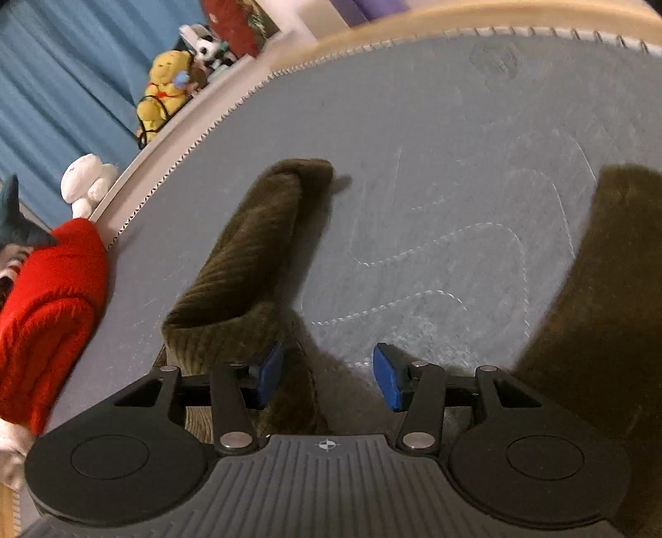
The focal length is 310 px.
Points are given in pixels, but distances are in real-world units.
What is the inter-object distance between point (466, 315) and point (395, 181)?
14.0cm

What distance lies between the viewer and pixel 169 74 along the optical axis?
91.5cm

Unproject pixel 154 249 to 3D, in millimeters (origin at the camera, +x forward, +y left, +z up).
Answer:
(568, 368, 62)

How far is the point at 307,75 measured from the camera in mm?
693

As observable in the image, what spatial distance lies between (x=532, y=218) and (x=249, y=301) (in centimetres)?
19.2

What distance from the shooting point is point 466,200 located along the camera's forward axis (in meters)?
0.196

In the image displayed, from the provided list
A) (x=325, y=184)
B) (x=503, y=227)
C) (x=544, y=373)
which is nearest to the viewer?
(x=544, y=373)

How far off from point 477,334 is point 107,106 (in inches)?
74.90

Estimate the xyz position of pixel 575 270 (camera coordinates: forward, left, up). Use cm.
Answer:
(12.7, -12.9, 0.4)

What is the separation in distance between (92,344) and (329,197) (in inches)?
25.62

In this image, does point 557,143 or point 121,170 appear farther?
point 121,170

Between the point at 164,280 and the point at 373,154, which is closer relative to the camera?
the point at 373,154

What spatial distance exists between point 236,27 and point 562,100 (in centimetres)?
112.8

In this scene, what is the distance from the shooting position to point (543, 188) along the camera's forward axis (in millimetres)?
163

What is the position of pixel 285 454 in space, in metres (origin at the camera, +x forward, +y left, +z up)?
(0.054, 0.009, -0.035)

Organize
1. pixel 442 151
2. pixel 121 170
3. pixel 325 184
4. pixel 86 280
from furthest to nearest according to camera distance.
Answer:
pixel 121 170 → pixel 86 280 → pixel 325 184 → pixel 442 151

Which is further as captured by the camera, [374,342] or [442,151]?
[442,151]

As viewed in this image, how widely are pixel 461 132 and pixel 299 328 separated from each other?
21.6 centimetres

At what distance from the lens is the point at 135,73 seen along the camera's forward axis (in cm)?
112.8

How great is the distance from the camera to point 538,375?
11.4 cm

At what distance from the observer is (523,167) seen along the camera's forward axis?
180 mm

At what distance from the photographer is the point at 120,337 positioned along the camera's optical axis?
1.443 feet

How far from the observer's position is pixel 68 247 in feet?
2.042
